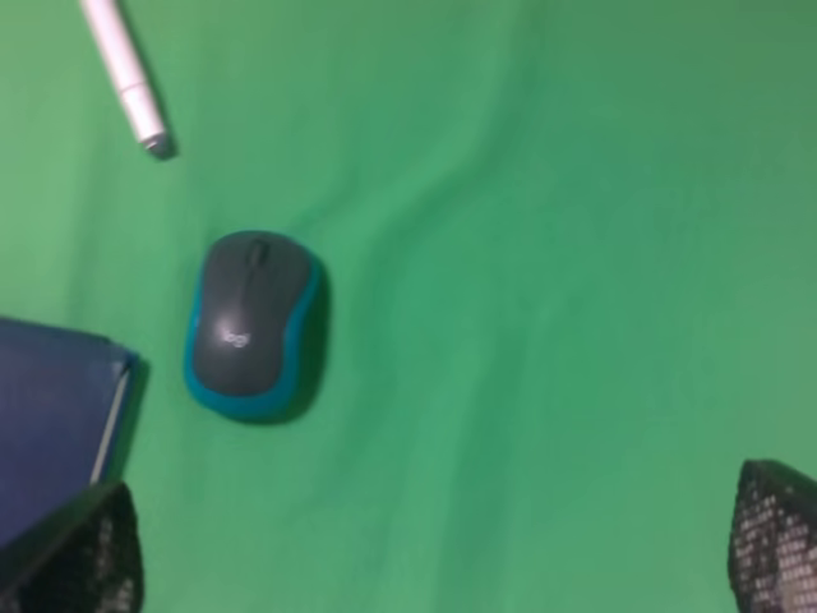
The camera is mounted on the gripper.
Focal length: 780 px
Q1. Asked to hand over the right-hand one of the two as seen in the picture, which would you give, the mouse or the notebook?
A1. the mouse

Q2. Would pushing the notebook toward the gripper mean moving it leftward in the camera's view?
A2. no

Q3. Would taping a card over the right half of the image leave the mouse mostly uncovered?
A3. yes

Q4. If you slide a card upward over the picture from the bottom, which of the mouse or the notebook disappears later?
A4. the mouse

